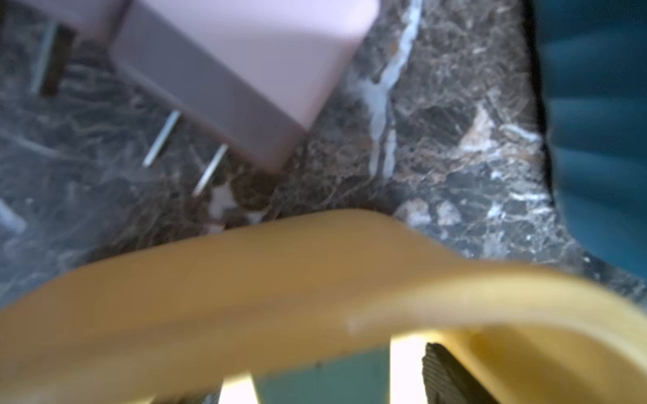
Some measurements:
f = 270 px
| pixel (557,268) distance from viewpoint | 11.9 cm. |
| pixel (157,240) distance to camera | 8.6 cm. |
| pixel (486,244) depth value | 10.9 cm. |
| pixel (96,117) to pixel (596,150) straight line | 14.3 cm. |
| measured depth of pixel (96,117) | 7.5 cm. |
